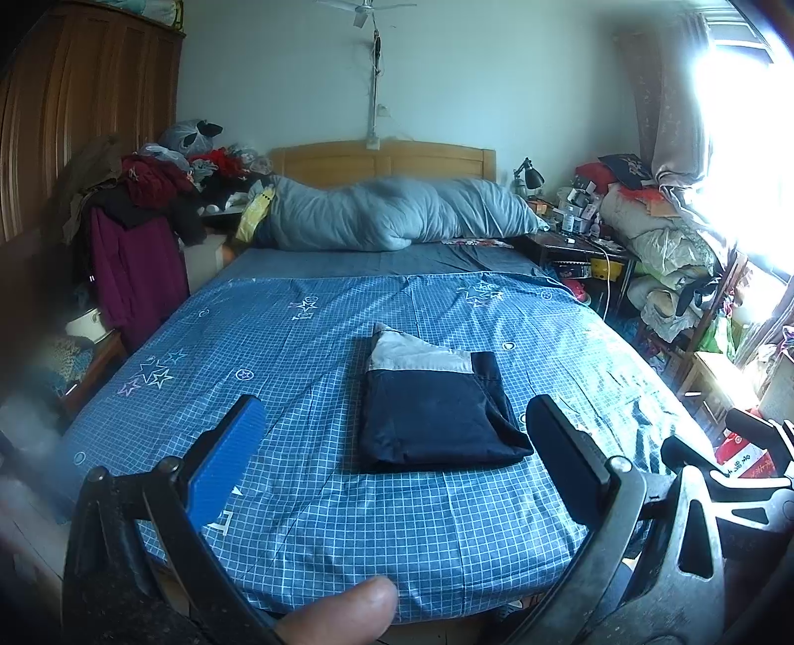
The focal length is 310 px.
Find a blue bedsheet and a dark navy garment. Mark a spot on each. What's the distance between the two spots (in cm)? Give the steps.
Blue bedsheet: pixel (464, 543), depth: about 30.4 cm
Dark navy garment: pixel (434, 417), depth: about 46.9 cm
Difference in the image plane: about 12.7 cm
Depth difference = 46.9 - 30.4 = 16.5 cm
Distance = sqrt(difference in the image plane^2 + depth difference^2) = sqrt(12.7^2 + 16.5^2) = 20.8 cm
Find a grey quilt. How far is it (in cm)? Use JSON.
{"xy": [390, 214], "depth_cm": 152.7}
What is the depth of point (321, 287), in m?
1.11
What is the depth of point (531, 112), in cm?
170.6
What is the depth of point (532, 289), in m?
1.05
